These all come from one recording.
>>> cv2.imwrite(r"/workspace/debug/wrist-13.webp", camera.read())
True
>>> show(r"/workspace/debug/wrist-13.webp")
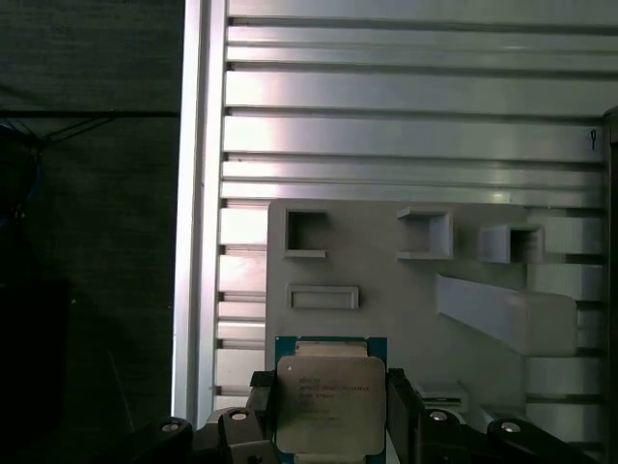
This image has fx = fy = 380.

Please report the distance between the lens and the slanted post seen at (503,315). About 195 millimeters.
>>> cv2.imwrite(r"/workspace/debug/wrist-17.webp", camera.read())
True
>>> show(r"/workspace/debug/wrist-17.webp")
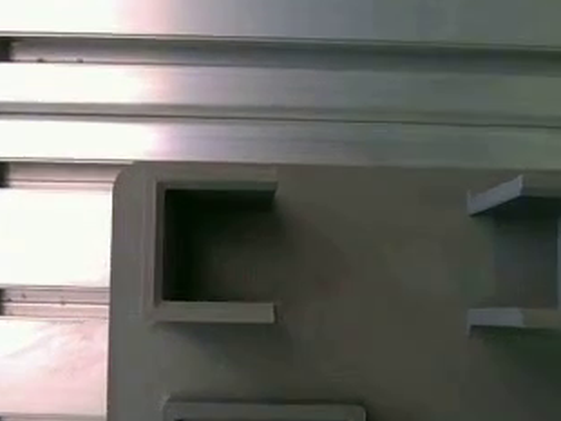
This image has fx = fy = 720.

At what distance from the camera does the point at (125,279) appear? About 214 millimeters.
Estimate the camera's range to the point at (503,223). About 224 millimeters.
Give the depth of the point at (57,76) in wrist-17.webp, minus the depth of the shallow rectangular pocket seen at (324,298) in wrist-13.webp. -81 millimeters.
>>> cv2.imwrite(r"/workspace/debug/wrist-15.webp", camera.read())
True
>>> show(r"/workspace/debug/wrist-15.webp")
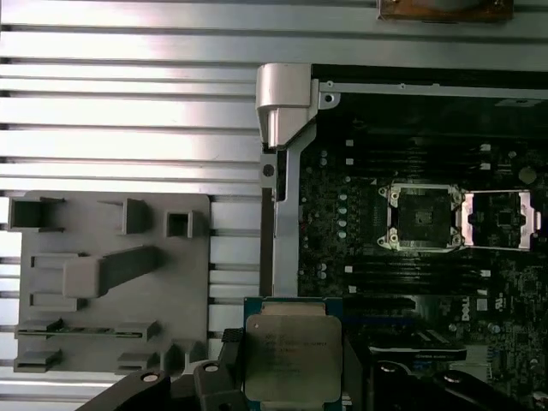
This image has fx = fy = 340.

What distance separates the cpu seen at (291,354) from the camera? About 149 millimeters.
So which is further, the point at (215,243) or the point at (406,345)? The point at (215,243).
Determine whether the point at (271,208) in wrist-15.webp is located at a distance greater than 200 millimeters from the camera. Yes.
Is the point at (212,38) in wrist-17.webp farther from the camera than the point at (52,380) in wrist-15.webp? No.
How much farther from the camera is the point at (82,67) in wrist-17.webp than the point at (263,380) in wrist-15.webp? 80 millimeters.
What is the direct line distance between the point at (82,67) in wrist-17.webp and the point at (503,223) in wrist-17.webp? About 140 millimeters.
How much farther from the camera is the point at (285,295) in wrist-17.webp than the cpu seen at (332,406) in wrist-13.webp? 67 millimeters.
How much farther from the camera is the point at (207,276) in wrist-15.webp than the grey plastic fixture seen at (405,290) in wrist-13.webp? 75 millimeters.
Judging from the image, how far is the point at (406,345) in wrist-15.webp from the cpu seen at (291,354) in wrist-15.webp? About 209 millimeters.
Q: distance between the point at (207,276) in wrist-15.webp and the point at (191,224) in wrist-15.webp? About 74 millimeters.
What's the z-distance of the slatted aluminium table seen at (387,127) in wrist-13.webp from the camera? About 330 millimeters.
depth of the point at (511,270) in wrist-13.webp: About 320 millimeters.
